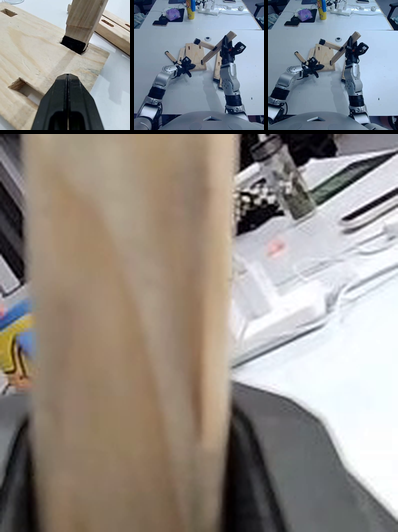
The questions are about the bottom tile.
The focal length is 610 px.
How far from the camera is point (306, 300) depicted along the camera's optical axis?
70.4 cm

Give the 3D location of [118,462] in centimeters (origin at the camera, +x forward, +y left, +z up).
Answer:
(6.7, 0.9, -1.5)

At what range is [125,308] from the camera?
6.7 centimetres

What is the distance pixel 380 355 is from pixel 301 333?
160mm

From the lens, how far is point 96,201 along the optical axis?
67 mm

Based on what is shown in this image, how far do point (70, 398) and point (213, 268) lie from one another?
0.021 m

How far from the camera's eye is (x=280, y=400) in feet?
0.262

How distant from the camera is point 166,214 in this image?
0.221 ft

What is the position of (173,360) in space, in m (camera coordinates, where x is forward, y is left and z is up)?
(0.067, 0.003, -0.003)

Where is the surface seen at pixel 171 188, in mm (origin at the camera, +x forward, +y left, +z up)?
(67, 3, 16)

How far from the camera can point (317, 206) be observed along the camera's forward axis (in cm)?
130.8

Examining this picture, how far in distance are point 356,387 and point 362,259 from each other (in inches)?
13.20

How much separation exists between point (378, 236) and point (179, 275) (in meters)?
0.830

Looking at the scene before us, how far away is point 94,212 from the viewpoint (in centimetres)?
6.7

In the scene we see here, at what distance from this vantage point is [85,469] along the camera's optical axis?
6.7 cm

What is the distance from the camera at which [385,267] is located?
0.727 metres
